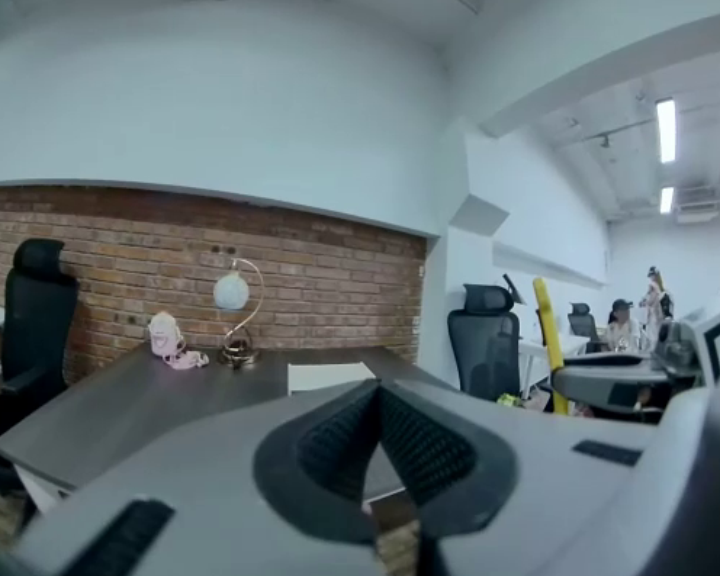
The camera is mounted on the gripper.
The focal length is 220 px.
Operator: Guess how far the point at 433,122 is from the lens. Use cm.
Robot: 115.6
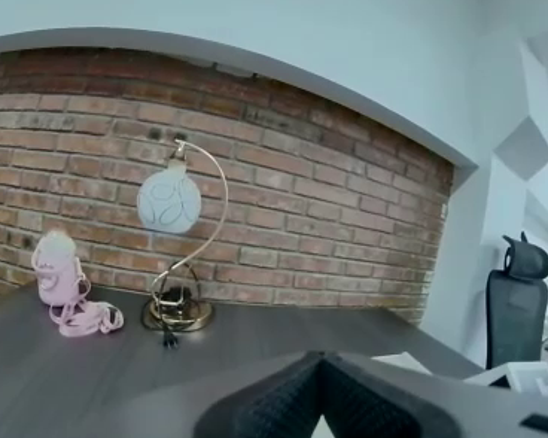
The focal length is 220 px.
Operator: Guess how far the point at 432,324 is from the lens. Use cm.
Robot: 75.1
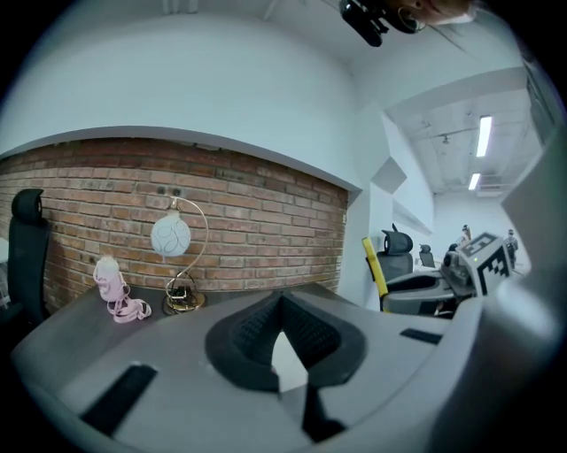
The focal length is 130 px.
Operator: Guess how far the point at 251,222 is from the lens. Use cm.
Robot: 63.8
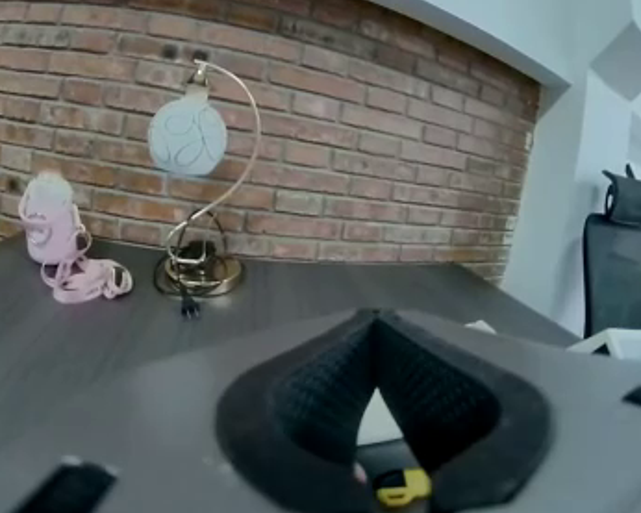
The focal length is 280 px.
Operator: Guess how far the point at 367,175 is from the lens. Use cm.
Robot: 67.7
